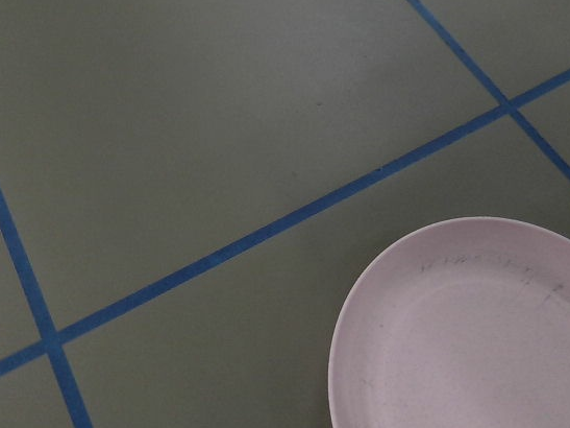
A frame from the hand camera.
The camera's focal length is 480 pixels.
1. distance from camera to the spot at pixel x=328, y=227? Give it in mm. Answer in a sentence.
The distance from the camera to the spot at pixel x=328, y=227 is 366 millimeters.
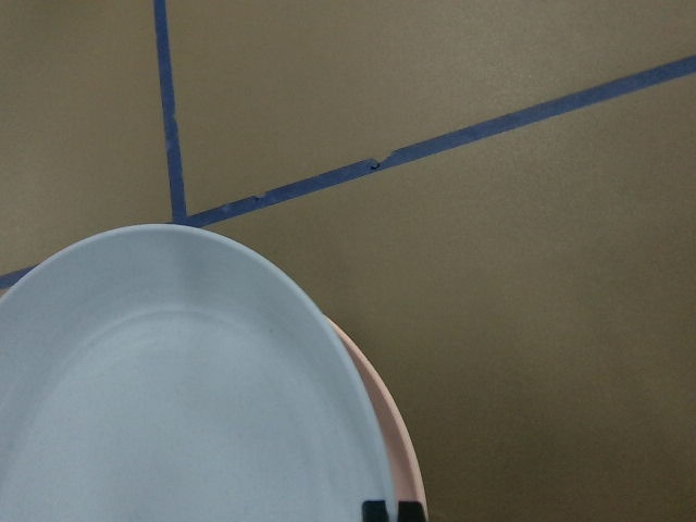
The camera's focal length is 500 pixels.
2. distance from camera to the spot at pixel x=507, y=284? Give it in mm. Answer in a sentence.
The distance from the camera to the spot at pixel x=507, y=284 is 254 millimeters.
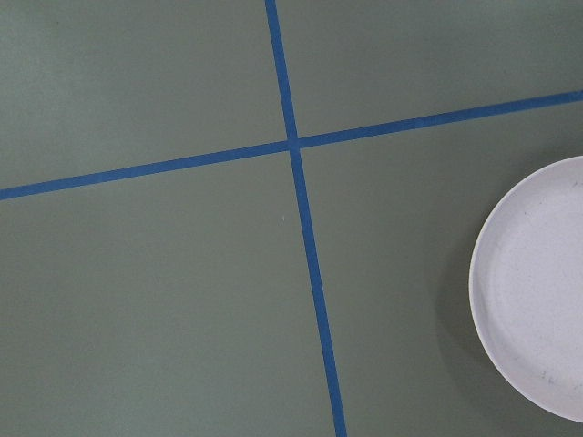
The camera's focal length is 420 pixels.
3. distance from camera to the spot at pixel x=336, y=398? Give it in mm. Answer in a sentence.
The distance from the camera to the spot at pixel x=336, y=398 is 392 millimeters.
